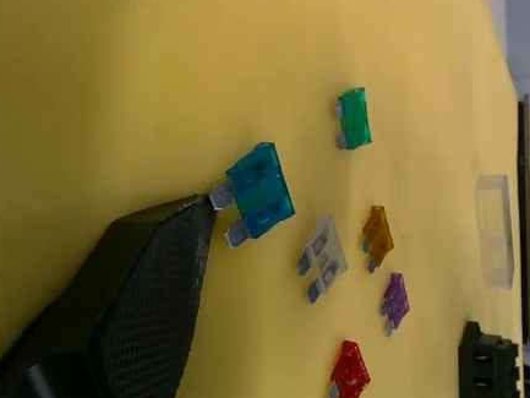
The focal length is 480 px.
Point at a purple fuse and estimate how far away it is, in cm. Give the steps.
Location: (397, 301)
Endpoints: (388, 335), (402, 278)
Apparent span = sqrt((402 - 388)**2 + (335 - 278)**2) = 59 px
True span ~ 2.3 cm
Depth = focal length * true span / apparent span = 480 * 2.3 / 59 = 18.7 cm
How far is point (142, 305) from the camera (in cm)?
6.6
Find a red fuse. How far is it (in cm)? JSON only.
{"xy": [350, 377], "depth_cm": 14.7}
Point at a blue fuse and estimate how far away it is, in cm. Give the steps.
Location: (255, 183)
Endpoints: (238, 162), (266, 231)
Apparent span = sqrt((266 - 238)**2 + (231 - 162)**2) = 74 px
True span ~ 1.7 cm
Depth = focal length * true span / apparent span = 480 * 1.7 / 74 = 11.0 cm
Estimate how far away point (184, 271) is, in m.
0.079
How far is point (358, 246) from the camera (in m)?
0.166
